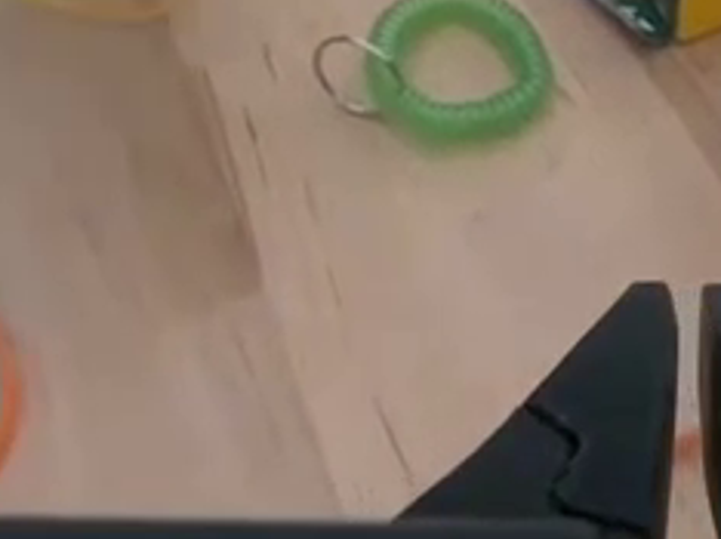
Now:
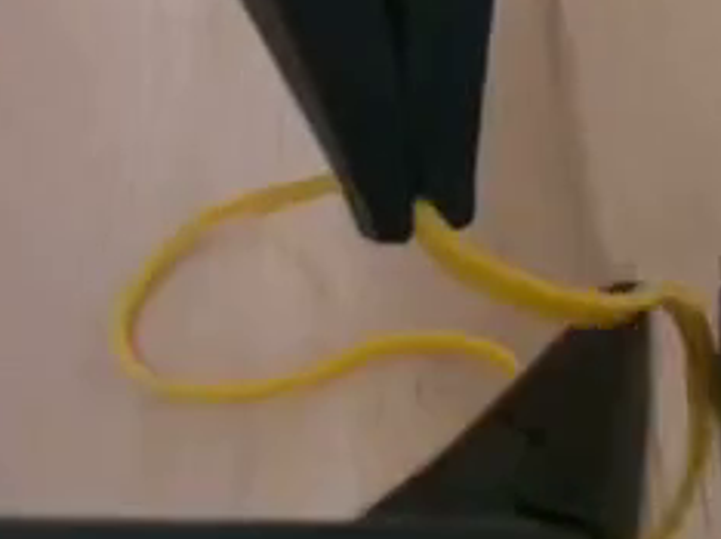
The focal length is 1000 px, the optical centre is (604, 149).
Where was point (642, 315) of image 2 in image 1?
on the gripper
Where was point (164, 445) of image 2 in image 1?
out of view
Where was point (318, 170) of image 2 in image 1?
out of view
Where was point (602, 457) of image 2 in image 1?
on the gripper
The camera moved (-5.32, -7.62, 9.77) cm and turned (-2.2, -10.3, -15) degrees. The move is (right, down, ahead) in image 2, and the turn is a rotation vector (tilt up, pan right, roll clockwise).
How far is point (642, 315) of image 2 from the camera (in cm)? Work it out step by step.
Same point in image 1: it moves with the camera, so can't triangulate
Estimated depth ≈ 9.7 cm
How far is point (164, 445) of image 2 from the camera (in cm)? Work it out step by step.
Same point in image 1: out of view, so can't triangulate
Estimated depth ≈ 16.3 cm
